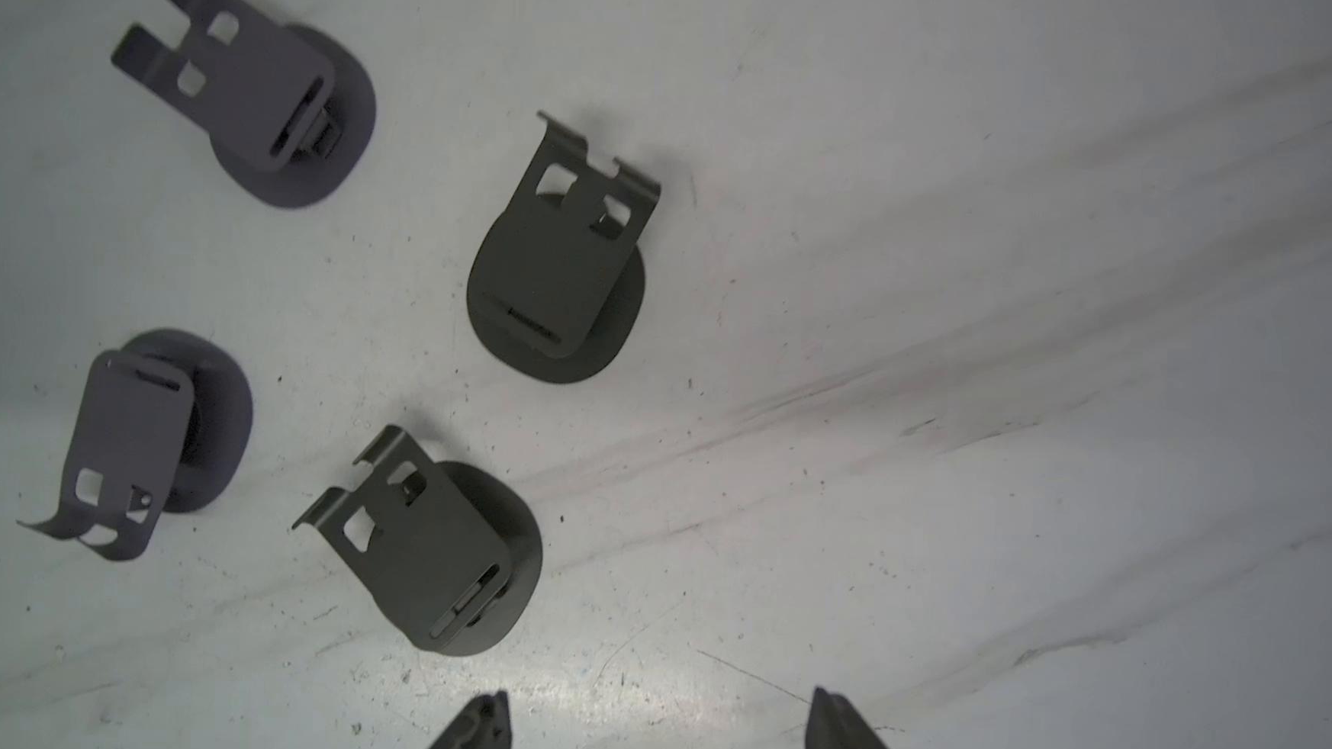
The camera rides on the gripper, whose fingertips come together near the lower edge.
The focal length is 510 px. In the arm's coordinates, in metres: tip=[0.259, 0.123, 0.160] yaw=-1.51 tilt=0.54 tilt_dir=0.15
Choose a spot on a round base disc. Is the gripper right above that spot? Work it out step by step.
Round base disc: pixel (218, 432)
Going straight down, the gripper lands at: (678, 571)
Gap right in the image ≈ -0.225 m
Gap up in the image ≈ 0.060 m
Image right, in the arm's axes = (cos(yaw), sin(yaw)) = (cos(-1.51), sin(-1.51)) = (0.061, -0.998)
Image up, in the arm's axes = (-sin(yaw), cos(yaw)) = (0.998, 0.061)
Move = gap right × image right + gap up × image up = -0.225 × (0.061, -0.998) + 0.060 × (0.998, 0.061) = (0.046, 0.228) m
Goal = tip + move = (0.259, 0.123) + (0.046, 0.228) = (0.305, 0.351) m
Distance to move = √(0.046² + 0.228²) = 0.233 m
Lined up (within 0.02 m)? 0.233 ≥ 0.02, so no
